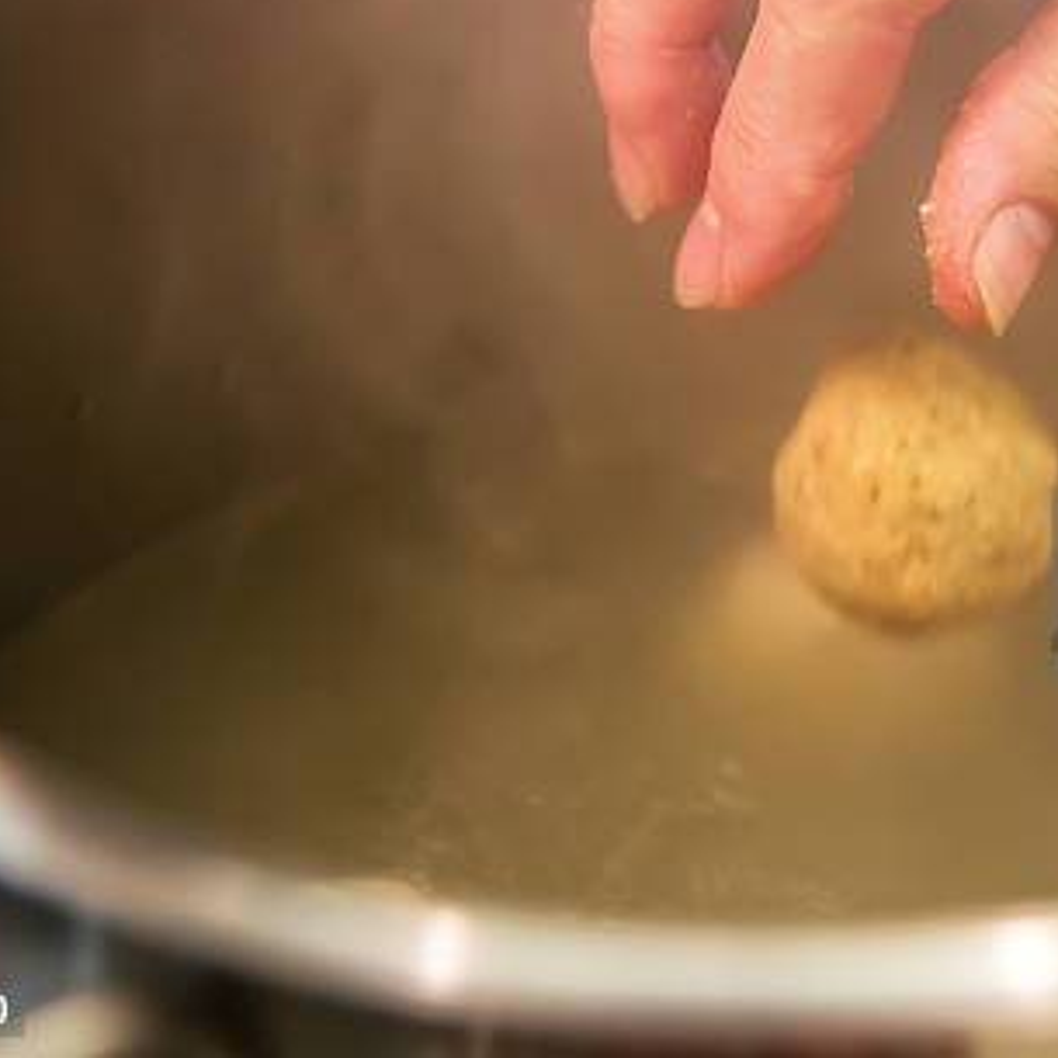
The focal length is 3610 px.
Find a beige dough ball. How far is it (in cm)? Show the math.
Position in the image: (917, 483)
Opposite edges: (851, 355), (979, 608)
Apparent size = √((979 − 851)² + (608 − 355)²) = 284 px
True size ≈ 3.8 cm
Depth = focal length × true size ÷ apparent size = 3610 × 3.8 ÷ 284 = 48.3 cm
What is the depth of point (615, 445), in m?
0.60
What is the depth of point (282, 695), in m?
0.56
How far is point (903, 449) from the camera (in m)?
0.48
